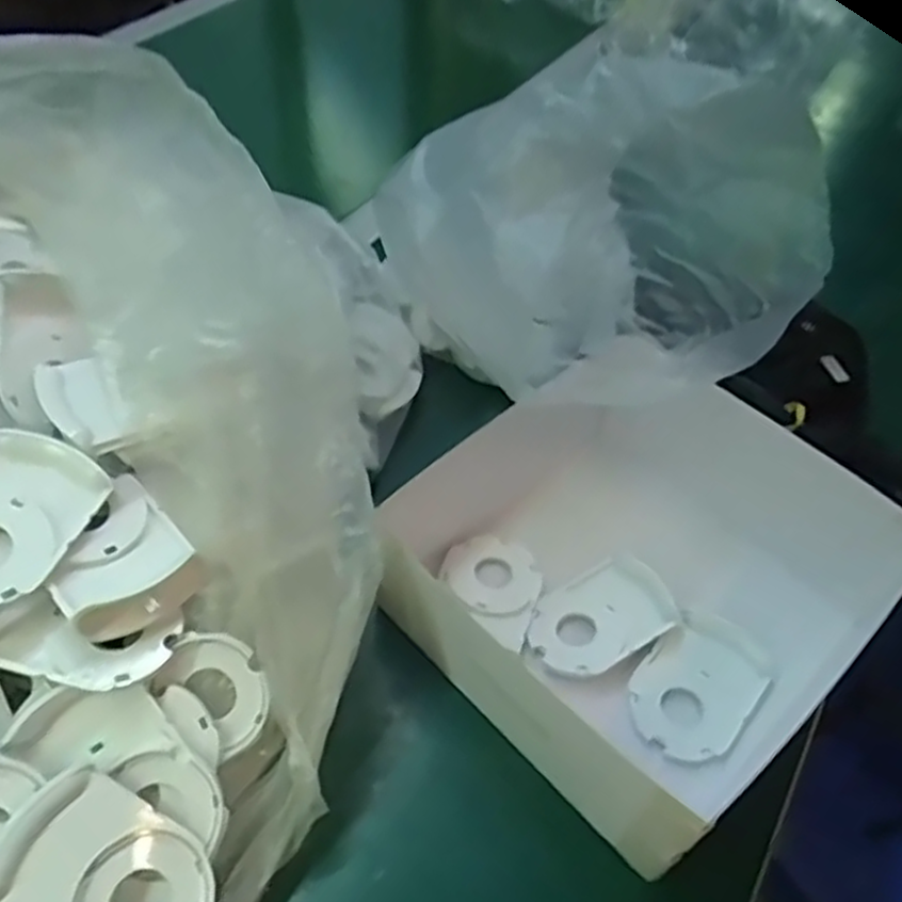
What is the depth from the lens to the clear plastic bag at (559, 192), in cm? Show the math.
Opposite edges: (345, 220), (830, 220)
Actual size across the view ≈ 26.5 cm
Size in pixels = 830 - 345 = 485 px
Focal length ≈ 790 px
Distance from the camera = focal length · actual size / size in pixels = 790 · 26.5 / 485 = 43.2 cm
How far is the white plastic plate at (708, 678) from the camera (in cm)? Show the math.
Opposite edges: (734, 625), (646, 740)
Actual size across the view ≈ 7.7 cm
Size in pixels = √((734 - 646)² + (740 - 625)²) = 145 px
Distance from the camera = focal length · actual size / size in pixels = 790 · 7.7 / 145 = 42.0 cm
